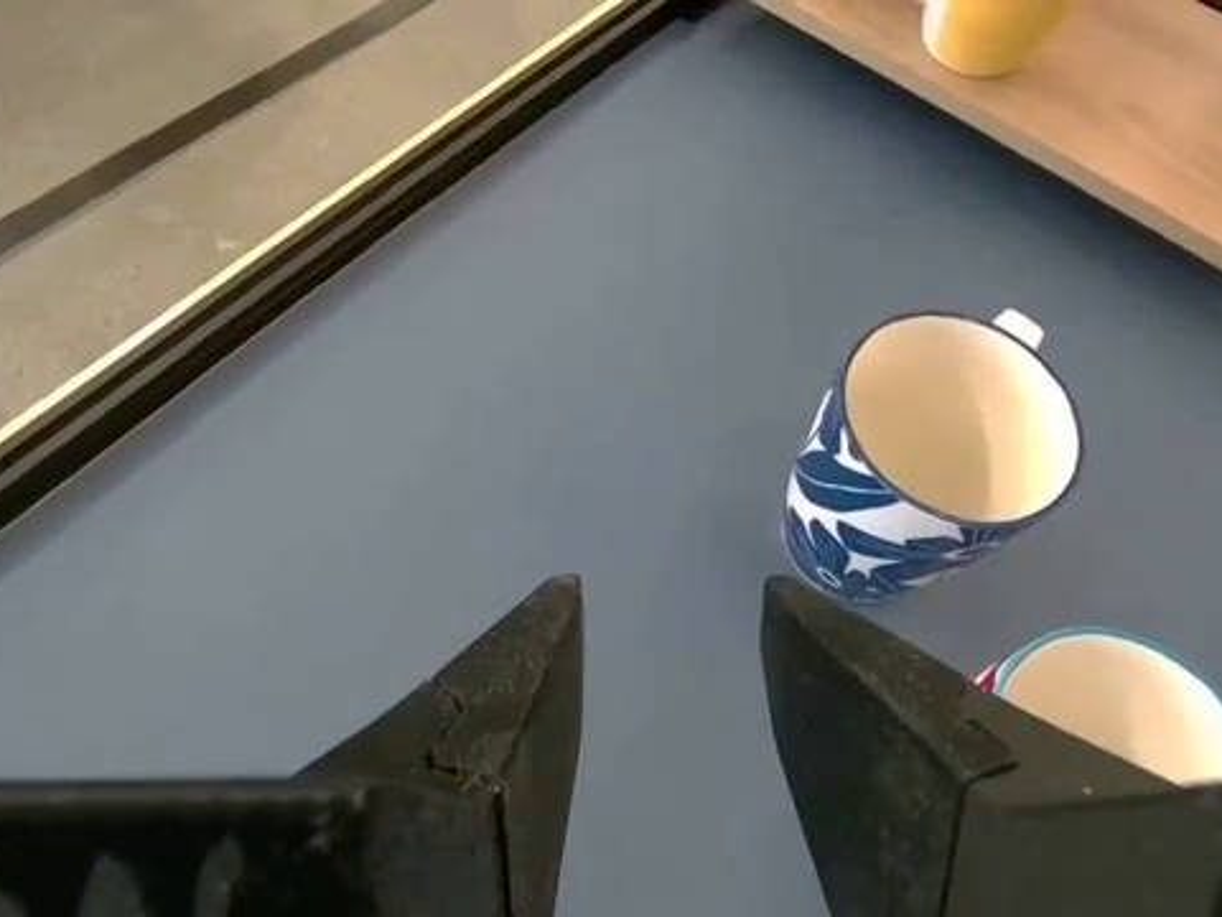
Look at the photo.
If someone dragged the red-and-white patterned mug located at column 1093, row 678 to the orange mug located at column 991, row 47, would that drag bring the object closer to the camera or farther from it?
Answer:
farther
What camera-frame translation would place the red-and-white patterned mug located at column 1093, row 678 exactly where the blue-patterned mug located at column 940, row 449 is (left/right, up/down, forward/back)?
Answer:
2.6cm to the left, 7.3cm up and 5.5cm forward
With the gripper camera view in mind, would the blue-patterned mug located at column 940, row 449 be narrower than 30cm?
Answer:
yes
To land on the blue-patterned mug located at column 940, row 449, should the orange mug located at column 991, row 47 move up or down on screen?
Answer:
down
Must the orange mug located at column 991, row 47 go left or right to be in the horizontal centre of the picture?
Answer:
left
